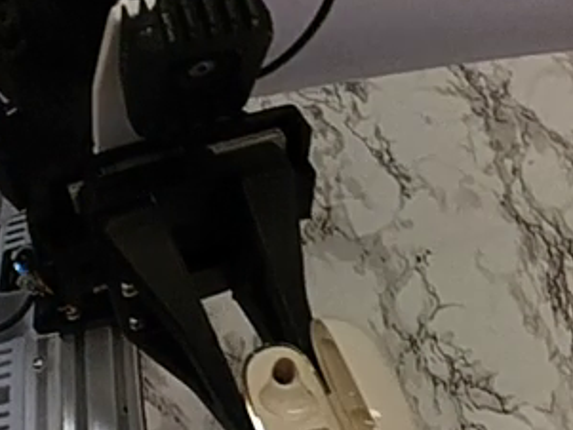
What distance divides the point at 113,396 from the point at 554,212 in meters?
0.37

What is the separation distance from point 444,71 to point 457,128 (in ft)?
0.34

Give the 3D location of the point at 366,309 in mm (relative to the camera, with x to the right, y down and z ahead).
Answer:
(56, 67, 460)

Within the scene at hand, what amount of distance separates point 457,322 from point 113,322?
25.0 centimetres

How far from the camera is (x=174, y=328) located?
194 mm

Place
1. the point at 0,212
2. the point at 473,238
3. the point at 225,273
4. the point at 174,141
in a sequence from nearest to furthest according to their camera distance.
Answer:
the point at 174,141, the point at 225,273, the point at 473,238, the point at 0,212

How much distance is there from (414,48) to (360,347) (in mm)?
621

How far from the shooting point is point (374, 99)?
0.64 metres

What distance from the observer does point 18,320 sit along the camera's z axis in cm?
46.4

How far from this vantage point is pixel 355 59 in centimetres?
73.4

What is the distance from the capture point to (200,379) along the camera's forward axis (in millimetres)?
207

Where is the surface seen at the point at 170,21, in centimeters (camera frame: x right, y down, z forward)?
(-2.8, -4.5, 14.7)

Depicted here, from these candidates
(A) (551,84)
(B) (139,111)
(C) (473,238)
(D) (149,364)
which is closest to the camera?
(B) (139,111)

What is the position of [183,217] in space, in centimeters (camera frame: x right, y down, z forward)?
(-3.5, 0.1, 22.3)

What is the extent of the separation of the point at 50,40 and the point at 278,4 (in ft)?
1.49

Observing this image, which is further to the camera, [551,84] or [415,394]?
[551,84]

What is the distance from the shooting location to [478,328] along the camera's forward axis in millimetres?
436

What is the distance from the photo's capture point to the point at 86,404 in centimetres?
42.8

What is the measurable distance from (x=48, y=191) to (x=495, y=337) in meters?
0.32

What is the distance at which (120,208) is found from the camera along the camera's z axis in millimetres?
203

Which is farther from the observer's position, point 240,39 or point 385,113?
point 385,113

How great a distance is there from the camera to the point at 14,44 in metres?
0.29

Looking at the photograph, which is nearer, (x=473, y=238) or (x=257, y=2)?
(x=257, y=2)
